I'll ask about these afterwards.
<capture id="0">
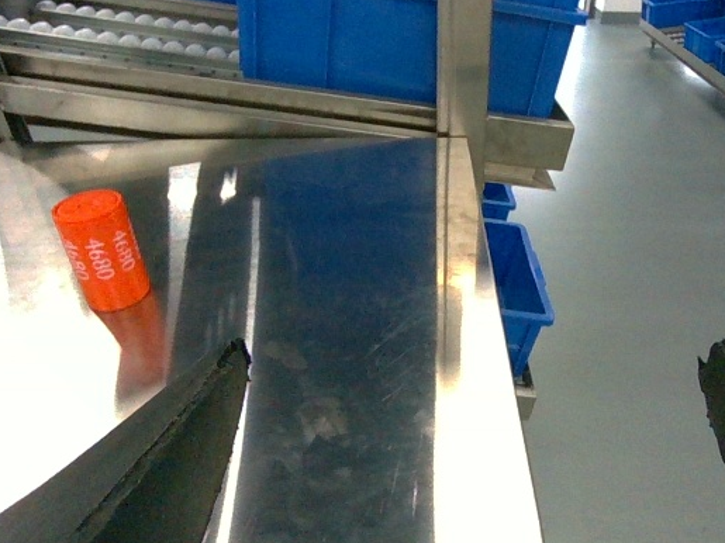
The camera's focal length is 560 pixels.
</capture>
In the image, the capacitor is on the left.
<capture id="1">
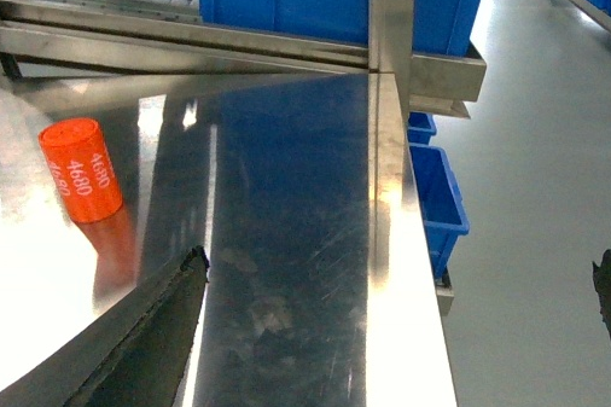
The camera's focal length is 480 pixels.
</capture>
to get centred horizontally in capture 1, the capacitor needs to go right.
